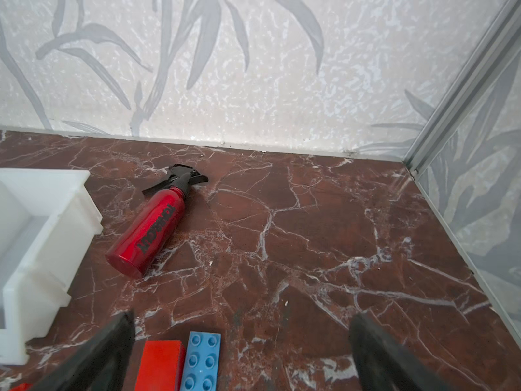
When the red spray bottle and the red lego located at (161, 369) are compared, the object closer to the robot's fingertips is the red lego.
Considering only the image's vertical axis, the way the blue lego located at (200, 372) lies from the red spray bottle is down.
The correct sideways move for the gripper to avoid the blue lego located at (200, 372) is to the right.
